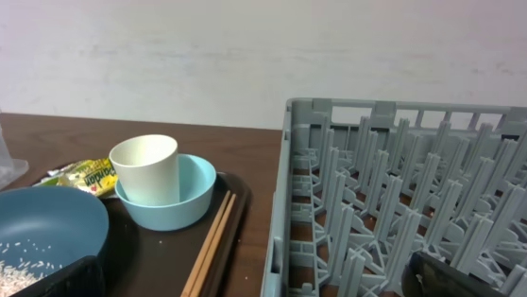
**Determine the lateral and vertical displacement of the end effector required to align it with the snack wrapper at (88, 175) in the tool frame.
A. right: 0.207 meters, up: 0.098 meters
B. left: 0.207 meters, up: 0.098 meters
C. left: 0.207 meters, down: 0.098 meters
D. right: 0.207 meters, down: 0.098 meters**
C

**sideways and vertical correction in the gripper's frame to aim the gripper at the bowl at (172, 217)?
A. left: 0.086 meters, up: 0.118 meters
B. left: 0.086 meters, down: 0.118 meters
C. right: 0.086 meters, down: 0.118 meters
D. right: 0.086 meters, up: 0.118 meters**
B

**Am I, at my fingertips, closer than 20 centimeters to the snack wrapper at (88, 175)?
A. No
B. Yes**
A

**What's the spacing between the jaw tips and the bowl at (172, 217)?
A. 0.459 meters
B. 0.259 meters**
B

